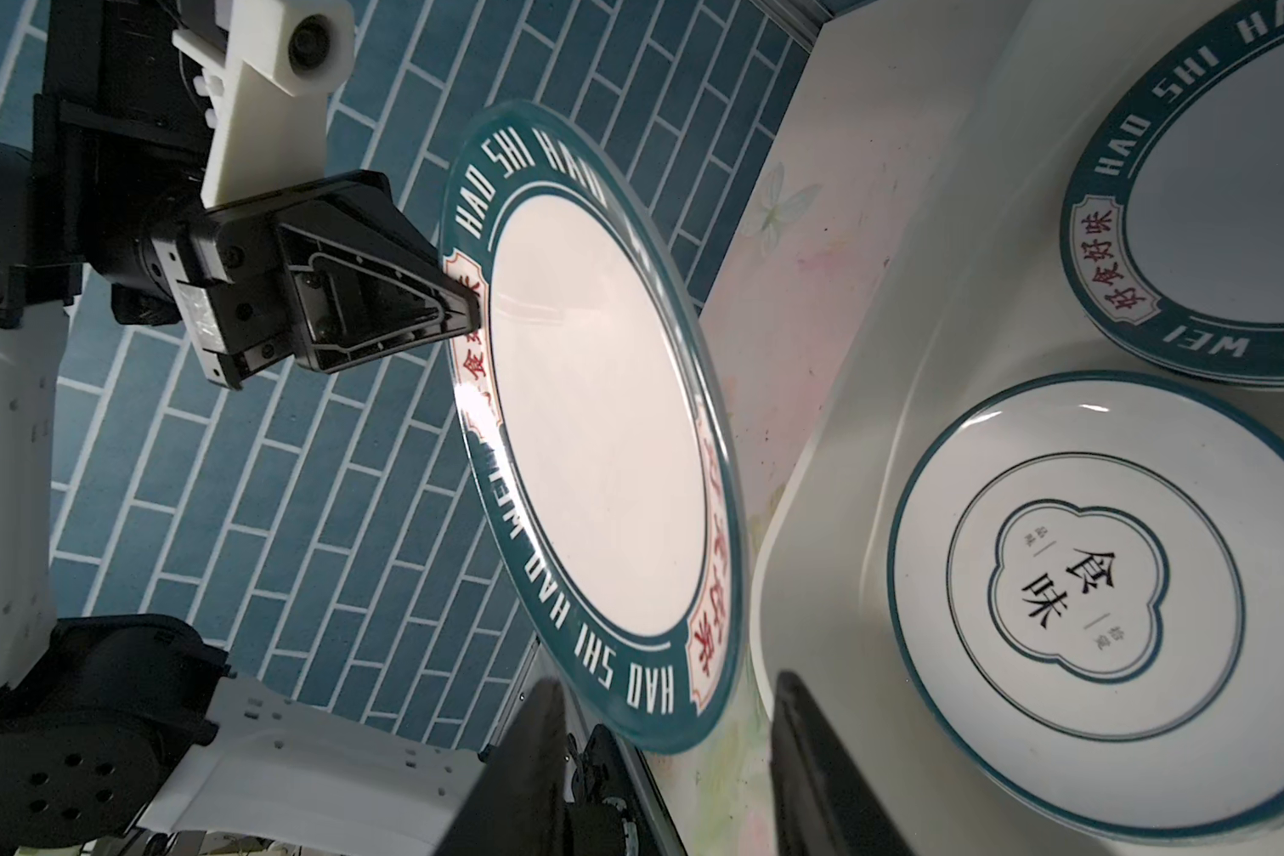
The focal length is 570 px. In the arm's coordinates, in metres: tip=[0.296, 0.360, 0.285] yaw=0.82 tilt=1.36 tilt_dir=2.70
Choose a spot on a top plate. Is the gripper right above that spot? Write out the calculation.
Top plate: pixel (1264, 200)
Where the gripper would land: (1214, 809)
Offset right in the picture: about 0.130 m
Offset up in the picture: about 0.193 m
Picture right, in the arm's axes = (cos(yaw), sin(yaw)) = (cos(0.82), sin(0.82)) = (0.682, 0.731)
Picture up, in the arm's axes = (-sin(yaw), cos(yaw)) = (-0.731, 0.682)
Move = offset right * picture right + offset up * picture up = 0.130 * (0.682, 0.731) + 0.193 * (-0.731, 0.682) = (-0.052, 0.227) m
New position = tip + move = (0.296, 0.360) + (-0.052, 0.227) = (0.244, 0.587) m
Distance to move = sqrt((-0.052)^2 + 0.227^2) = 0.233 m
Lined up (within 0.02 m)? 0.233 >= 0.02, so no
